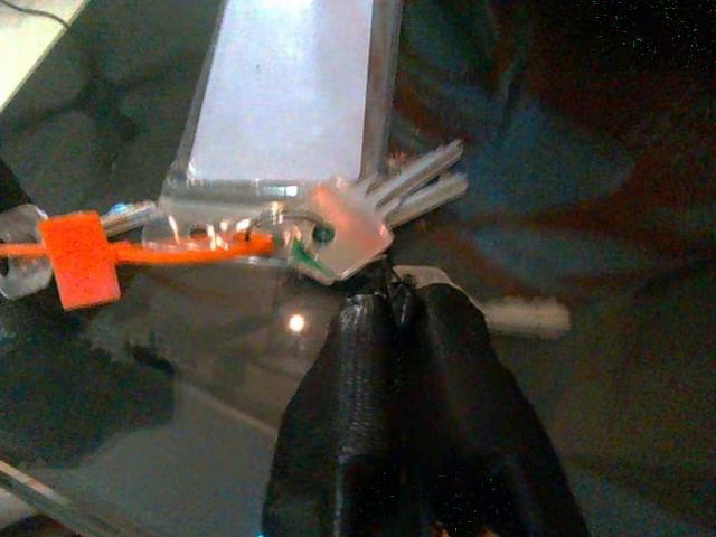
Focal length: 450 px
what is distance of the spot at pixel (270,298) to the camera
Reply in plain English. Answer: It's roughly 0.114 meters from the lens.
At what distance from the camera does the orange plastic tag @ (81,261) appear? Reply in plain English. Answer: Its depth is about 0.116 meters.
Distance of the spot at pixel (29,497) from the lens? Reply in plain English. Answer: 0.107 meters from the camera.
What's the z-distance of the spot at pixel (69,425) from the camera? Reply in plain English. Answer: The camera is 0.111 meters from the spot at pixel (69,425).
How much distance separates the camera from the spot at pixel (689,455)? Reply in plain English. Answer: About 0.091 meters from the camera.
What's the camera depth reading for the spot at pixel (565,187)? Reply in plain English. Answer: I'd say 0.115 meters.
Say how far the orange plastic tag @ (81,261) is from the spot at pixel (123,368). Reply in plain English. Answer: roughly 0.030 meters
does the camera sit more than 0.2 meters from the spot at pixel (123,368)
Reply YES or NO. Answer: NO.
